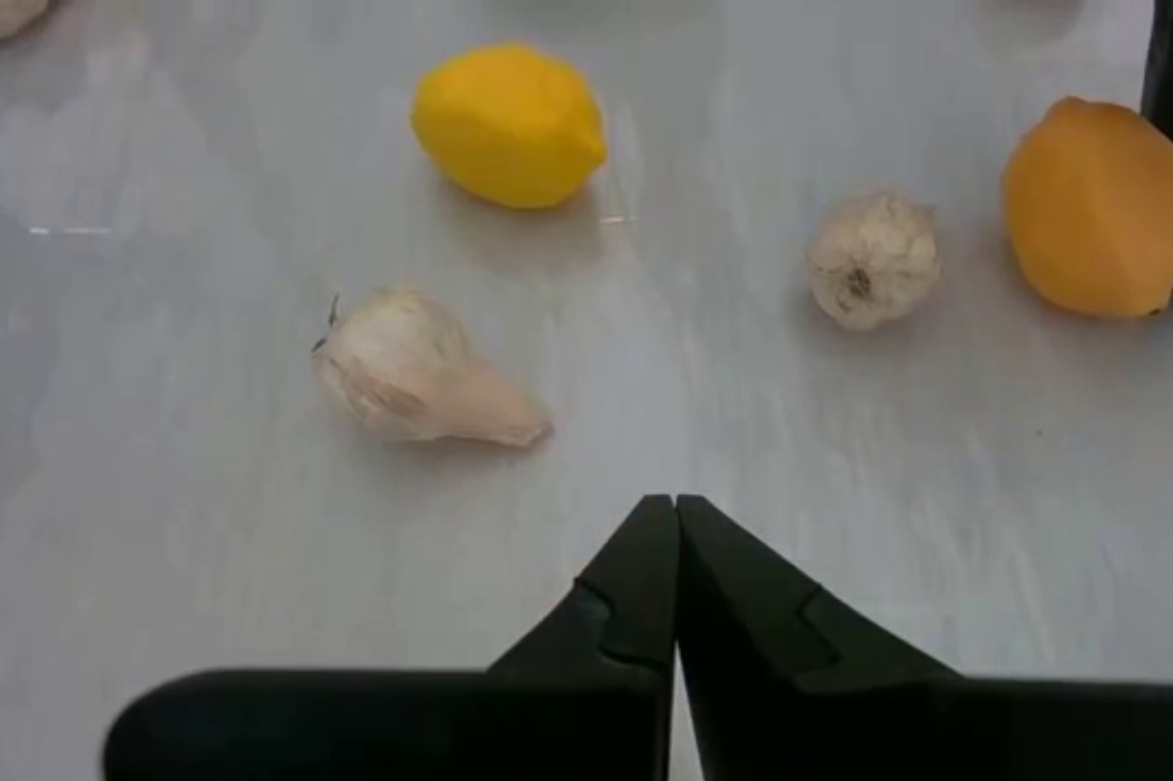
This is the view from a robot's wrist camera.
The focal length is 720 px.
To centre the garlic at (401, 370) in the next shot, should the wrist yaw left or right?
left
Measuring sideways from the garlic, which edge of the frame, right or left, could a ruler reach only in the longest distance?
right
